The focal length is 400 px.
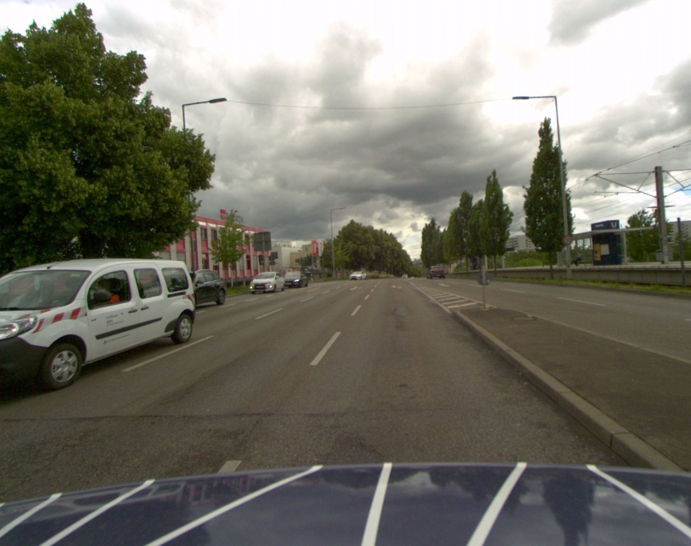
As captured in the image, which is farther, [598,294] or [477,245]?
[477,245]

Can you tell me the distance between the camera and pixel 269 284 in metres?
27.7

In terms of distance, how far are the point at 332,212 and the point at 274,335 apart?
54.2 metres

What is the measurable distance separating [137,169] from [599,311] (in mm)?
16455

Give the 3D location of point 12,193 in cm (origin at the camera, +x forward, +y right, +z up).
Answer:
(1491, -1121, 272)

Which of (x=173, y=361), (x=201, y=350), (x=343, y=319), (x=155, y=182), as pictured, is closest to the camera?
(x=173, y=361)

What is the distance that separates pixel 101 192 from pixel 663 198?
30.3 metres

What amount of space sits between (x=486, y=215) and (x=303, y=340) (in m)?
31.2

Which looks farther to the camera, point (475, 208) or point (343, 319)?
point (475, 208)

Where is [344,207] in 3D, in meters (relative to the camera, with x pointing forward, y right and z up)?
(62.72, 0.31, 10.28)

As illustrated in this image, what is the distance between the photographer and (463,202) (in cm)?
4590

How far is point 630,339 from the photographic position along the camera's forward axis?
24.1 ft

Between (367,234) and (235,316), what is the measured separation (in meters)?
62.2

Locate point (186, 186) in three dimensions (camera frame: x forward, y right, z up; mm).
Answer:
(17203, -6404, 3600)

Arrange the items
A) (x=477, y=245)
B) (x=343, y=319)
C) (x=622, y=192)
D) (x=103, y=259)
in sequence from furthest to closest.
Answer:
(x=477, y=245)
(x=622, y=192)
(x=103, y=259)
(x=343, y=319)

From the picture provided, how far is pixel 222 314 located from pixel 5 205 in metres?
7.44

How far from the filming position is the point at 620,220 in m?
28.7

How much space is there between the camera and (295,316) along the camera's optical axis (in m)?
13.8

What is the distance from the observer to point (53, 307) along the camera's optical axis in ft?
25.0

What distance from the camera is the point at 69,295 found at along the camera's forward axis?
7.65 m

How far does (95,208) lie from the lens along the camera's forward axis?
585 inches

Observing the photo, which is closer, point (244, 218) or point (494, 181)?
point (494, 181)

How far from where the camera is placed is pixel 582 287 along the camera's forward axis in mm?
18502
